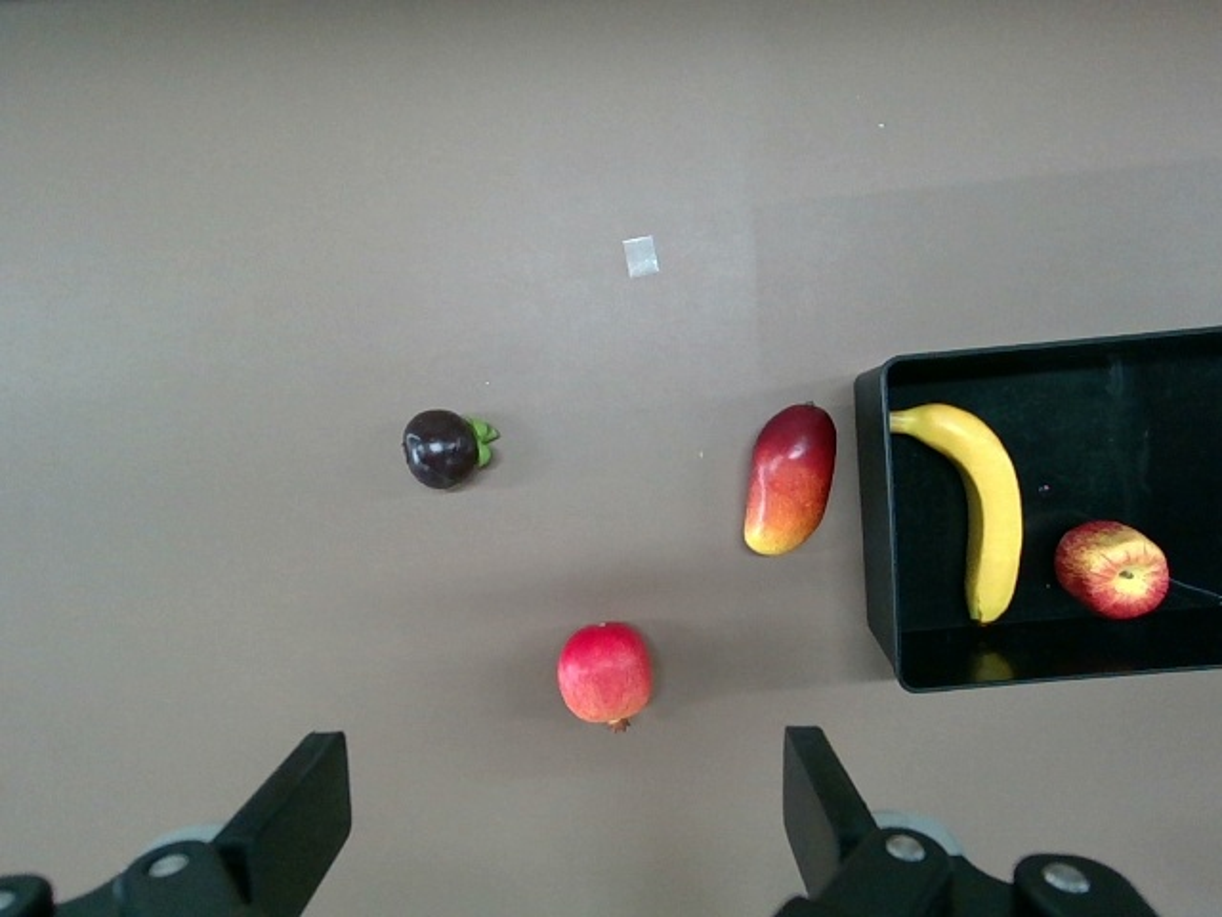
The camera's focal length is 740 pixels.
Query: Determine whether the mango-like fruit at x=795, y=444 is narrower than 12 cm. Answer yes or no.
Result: Yes
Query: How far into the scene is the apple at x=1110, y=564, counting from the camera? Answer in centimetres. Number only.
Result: 55.1
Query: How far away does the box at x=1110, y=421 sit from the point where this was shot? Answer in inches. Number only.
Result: 23.7
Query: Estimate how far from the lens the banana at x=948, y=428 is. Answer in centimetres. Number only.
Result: 56.6
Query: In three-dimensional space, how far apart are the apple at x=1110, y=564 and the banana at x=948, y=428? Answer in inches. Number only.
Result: 6.1
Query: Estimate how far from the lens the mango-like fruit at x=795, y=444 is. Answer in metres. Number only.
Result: 0.558
